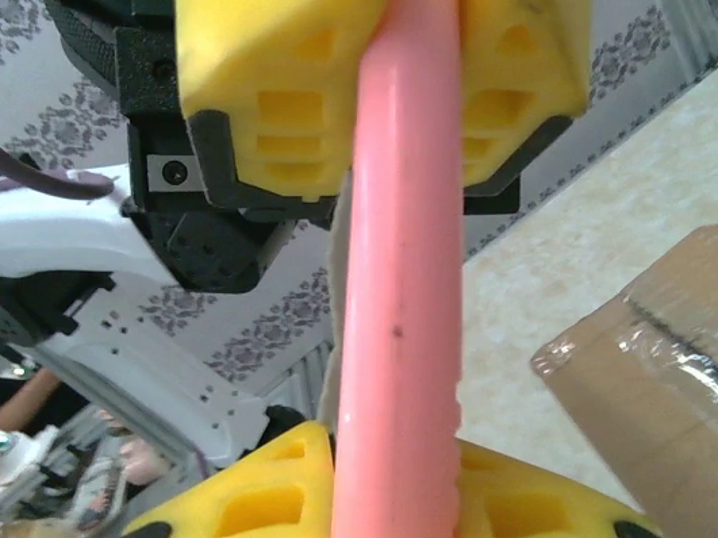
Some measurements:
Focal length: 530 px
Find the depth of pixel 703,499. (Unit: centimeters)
21.7 centimeters.
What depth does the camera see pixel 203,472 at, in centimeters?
49.0 centimeters.
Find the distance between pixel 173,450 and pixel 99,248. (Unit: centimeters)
61.3 centimeters.
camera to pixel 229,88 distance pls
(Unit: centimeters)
6.6 centimeters.
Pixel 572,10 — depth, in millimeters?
63 millimeters.
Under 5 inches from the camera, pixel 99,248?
No.
